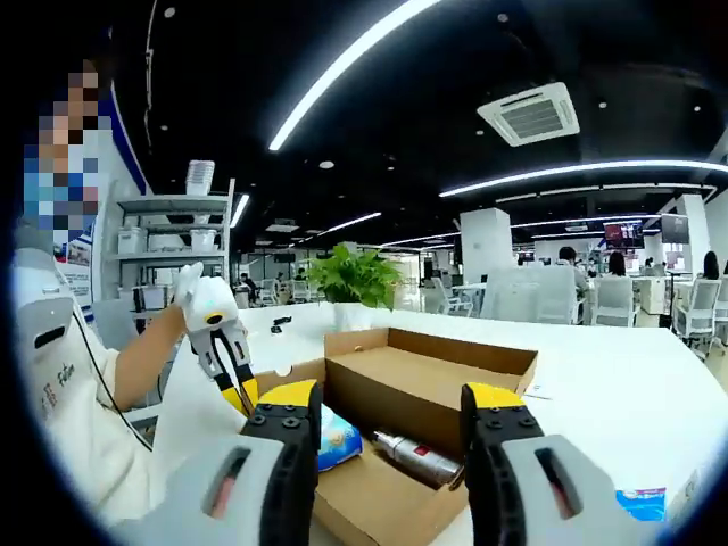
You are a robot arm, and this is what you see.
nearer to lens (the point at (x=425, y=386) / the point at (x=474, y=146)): the point at (x=425, y=386)
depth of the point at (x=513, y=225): 17 feet
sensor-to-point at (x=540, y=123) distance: 6 feet
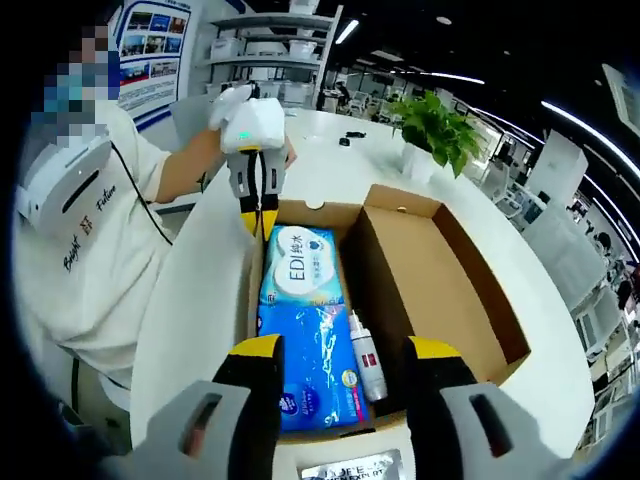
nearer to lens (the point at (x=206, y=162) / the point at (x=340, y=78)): the point at (x=206, y=162)
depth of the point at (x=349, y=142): 3 feet
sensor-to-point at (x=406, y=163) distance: 2 feet
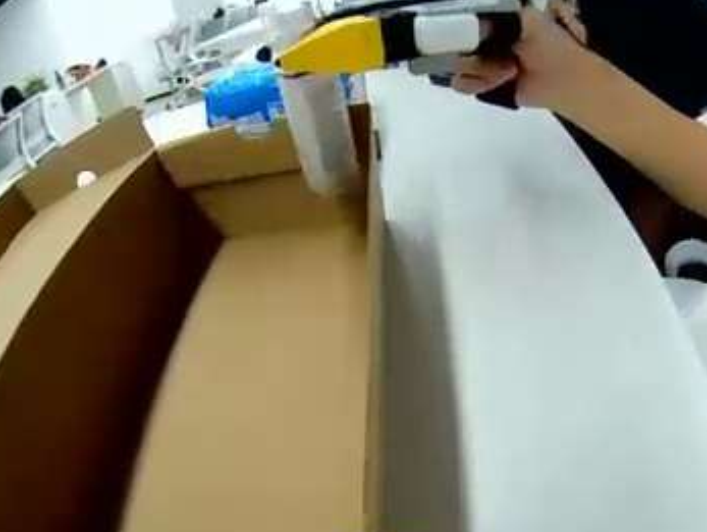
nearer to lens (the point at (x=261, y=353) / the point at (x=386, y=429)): the point at (x=386, y=429)
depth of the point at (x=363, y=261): 1 foot
